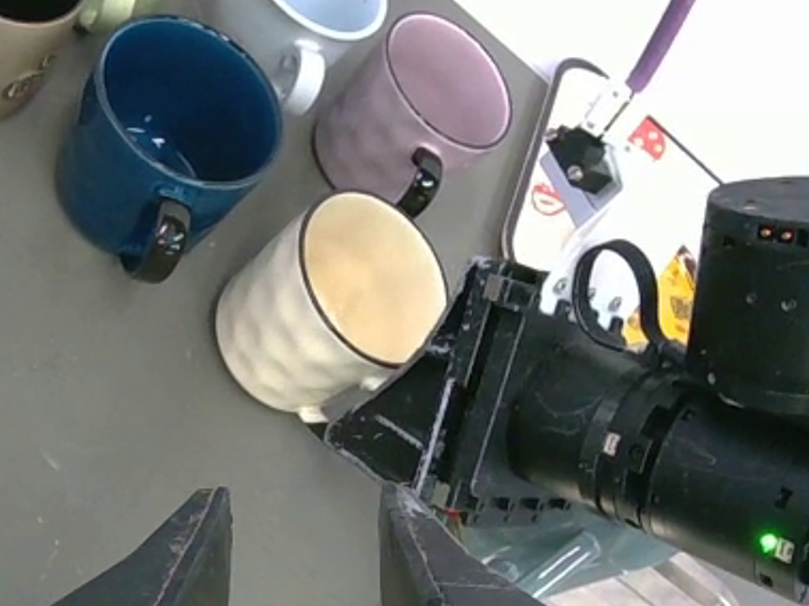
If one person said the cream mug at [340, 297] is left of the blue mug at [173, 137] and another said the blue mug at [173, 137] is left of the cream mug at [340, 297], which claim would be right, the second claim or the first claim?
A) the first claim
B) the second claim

B

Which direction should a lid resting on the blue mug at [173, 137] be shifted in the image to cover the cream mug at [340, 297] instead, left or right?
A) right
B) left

A

